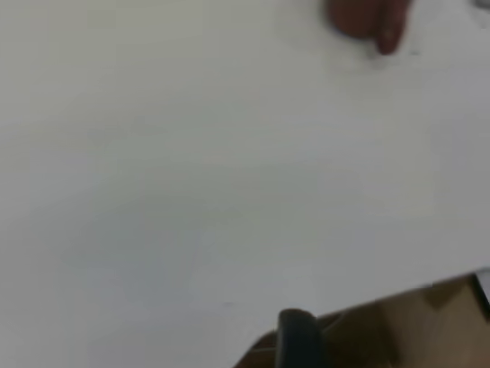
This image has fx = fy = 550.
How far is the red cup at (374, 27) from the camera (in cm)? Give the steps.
Physical span ≈ 7.1 cm
Opposite edges: (334, 27), (405, 27)
Span in the image = 405 - 334 = 71 px
Depth = focal length * physical span / span in the image = 550 * 7.1 / 71 = 55.0 cm
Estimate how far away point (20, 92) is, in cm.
55.4
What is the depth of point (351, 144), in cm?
52.8
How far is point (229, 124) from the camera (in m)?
0.538
